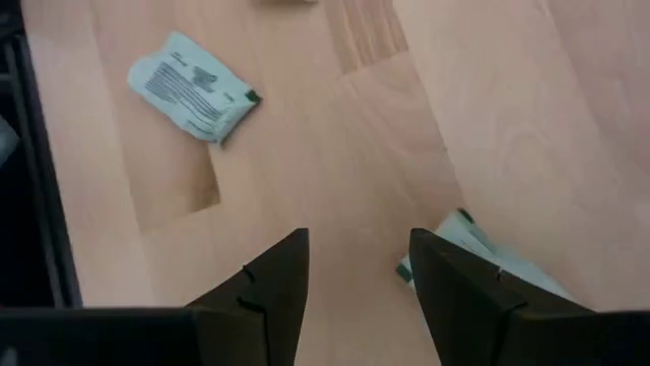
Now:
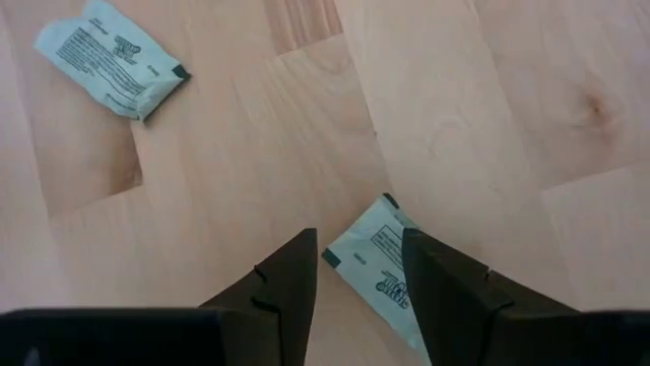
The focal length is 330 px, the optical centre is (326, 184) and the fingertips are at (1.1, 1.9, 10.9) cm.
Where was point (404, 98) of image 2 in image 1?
[475, 112]
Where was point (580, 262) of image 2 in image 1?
out of view
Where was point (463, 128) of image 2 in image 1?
[540, 140]
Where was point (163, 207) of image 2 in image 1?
[239, 222]
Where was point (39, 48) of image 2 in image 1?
[129, 83]
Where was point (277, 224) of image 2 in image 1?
[349, 239]
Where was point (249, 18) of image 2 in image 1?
[314, 41]
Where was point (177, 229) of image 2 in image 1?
[253, 243]
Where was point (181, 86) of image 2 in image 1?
[253, 110]
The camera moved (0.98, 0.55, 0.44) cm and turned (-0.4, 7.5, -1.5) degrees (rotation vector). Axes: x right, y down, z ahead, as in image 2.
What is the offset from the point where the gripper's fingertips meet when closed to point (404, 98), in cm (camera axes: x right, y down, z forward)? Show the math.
Same point in image 1: (475, 112)
Lens distortion: small
With the camera's turn undone = (475, 112) rotated by (0.4, -7.5, 1.5) degrees = (428, 116)
Parallax in x = 428 - 404 = 24 px
Pixels from centre = 428 - 326 = 102 px
Depth = (focal length · move right - pixels from centre · move ahead) / parallax = (330 · 0.98 - 102 · 0.44) / 24 = (323.4 - 44.88) / 24 = 278.52 / 24 = 11.6 cm
Right of the camera = (x - centre x) · depth / focal length = (404 - 326) · 11.6 / 330 = 2.7 cm
Down from the camera = (y - centre y) · depth / focal length = (98 - 184) · 11.6 / 330 = -3.0 cm
Offset = (right, down, depth) - fingertips = (2.7, -3.0, 11.6) - (1.1, 1.9, 10.9) = (1.6, -4.9, 0.7) cm
Is that point where the fingertips would close? no
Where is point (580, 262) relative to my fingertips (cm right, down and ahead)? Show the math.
Same point in image 1: out of view, so can't triangulate
Depth by eye ≈ 10.7 cm
Right of the camera = (x - centre x) · depth / focal length = (580 - 326) · 10.7 / 330 = 8.2 cm
Down from the camera = (y - centre y) · depth / focal length = (262 - 184) · 10.7 / 330 = 2.5 cm
Offset = (right, down, depth) - fingertips = (8.2, 2.5, 10.7) - (1.1, 1.9, 10.9) = (7.1, 0.6, -0.2) cm
Is that point where the fingertips would close? no
